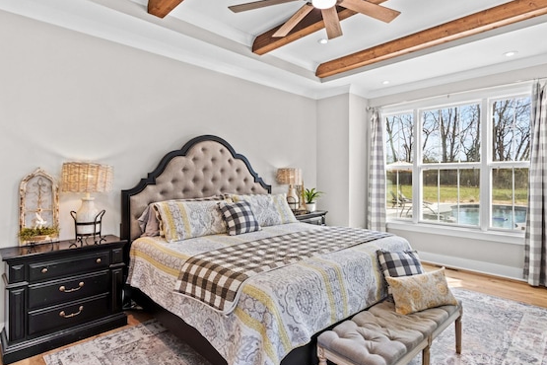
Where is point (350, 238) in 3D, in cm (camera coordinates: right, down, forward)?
(69, 50, 285)

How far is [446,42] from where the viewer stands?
343cm

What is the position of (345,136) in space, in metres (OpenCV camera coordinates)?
(1.15, -0.73, 5.02)

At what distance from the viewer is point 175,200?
338 cm

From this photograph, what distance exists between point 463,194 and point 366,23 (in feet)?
9.05

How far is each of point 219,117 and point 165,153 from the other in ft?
2.82

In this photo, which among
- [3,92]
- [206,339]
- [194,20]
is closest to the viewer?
[206,339]

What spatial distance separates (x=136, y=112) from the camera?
3369mm

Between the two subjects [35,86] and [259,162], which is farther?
[259,162]

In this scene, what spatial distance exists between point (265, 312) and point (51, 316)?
1878mm

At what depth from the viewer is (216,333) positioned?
1943 mm

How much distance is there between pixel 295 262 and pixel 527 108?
380 cm

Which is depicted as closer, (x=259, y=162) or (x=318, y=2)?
(x=318, y=2)

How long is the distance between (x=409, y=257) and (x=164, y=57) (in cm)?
319

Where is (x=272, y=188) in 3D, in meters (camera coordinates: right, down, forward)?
(-0.01, 0.09, 4.75)

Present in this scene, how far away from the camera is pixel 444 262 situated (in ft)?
14.8

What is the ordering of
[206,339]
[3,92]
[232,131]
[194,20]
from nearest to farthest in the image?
[206,339], [3,92], [194,20], [232,131]

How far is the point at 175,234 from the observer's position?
9.51 ft

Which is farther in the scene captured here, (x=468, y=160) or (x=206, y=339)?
(x=468, y=160)

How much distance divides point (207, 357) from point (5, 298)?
1704 mm

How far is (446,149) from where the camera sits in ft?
15.0

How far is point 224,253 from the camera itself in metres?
2.38

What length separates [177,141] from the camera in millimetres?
3694
